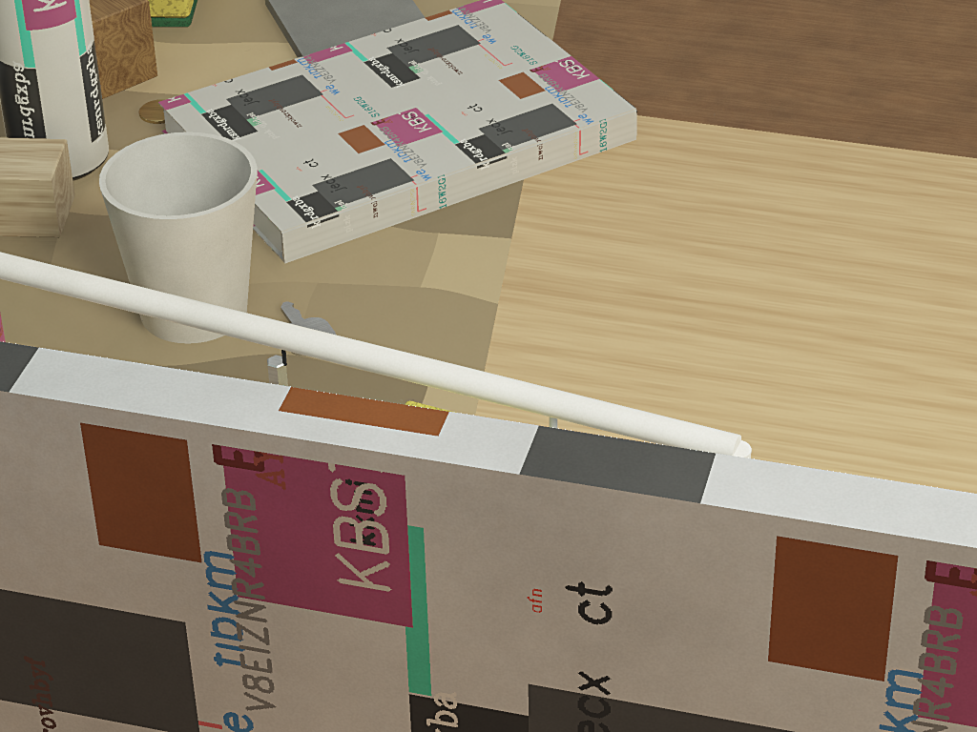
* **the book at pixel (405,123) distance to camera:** 1.33 m.
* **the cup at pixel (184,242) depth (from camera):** 1.16 m.
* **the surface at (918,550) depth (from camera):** 0.60 m.
